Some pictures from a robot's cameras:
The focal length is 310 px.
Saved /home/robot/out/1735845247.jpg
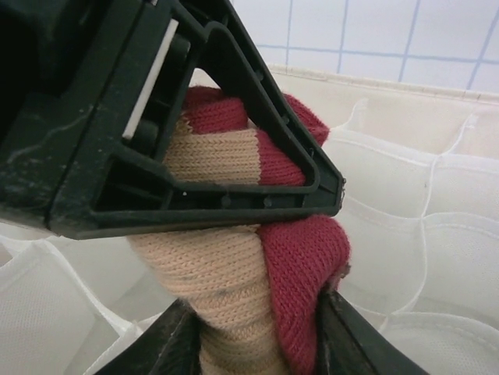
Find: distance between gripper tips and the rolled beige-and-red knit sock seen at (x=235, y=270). Approx. 0.03 metres
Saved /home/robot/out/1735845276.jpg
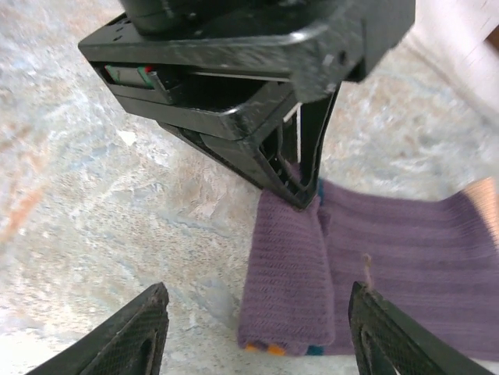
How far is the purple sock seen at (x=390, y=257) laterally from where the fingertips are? Right: 0.08 metres
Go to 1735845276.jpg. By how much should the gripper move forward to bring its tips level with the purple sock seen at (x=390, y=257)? Approx. 0.07 metres
